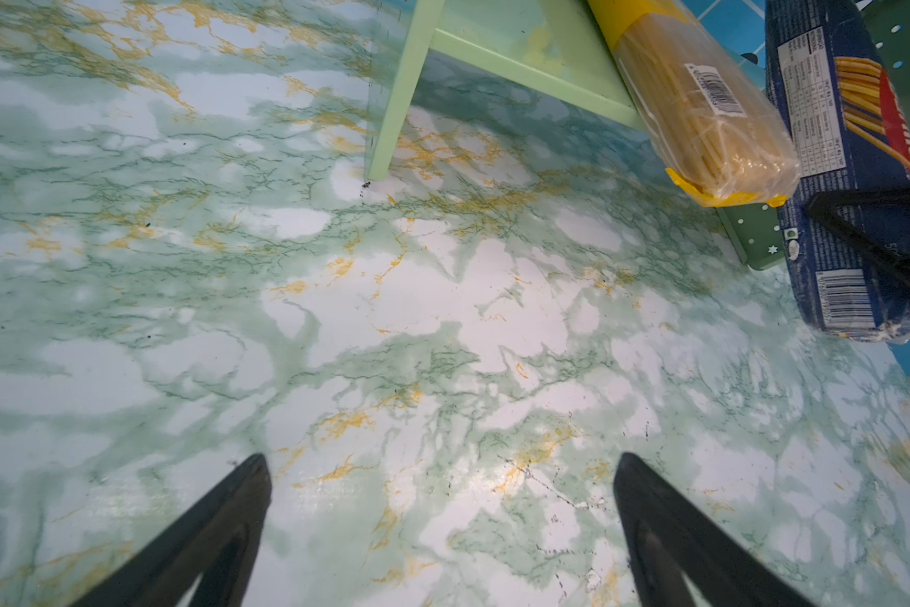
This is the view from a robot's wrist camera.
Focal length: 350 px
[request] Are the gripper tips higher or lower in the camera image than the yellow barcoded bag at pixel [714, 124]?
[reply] lower
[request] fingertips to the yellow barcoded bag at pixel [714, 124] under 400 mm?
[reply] yes
